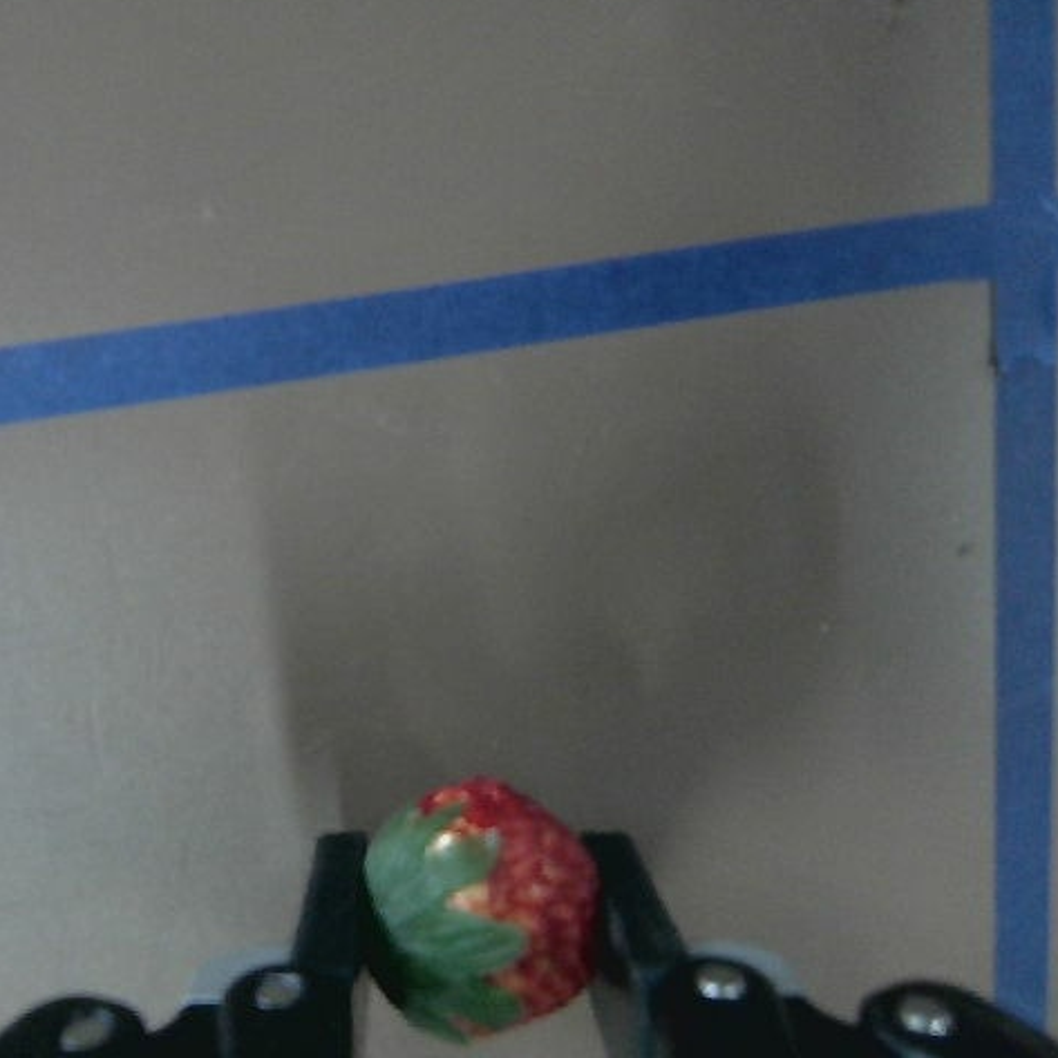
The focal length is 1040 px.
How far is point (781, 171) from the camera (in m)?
0.145
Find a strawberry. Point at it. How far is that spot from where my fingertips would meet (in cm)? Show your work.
Where the fingertips would meet: at (471, 898), depth ≈ 16.0 cm
Strawberry: at (482, 884), depth ≈ 12.8 cm
Forward = object depth - fingertip depth = 12.8 - 16.0 = -3.2 cm
Right of the fingertips ≈ -0.1 cm
Down from the fingertips ≈ -1.3 cm
Distance = √(forward² + right² + down²) = √((-3.2)² + (-0.1)² + (-1.3)²) = 3.5 cm
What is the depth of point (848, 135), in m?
0.145
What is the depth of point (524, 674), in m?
0.157
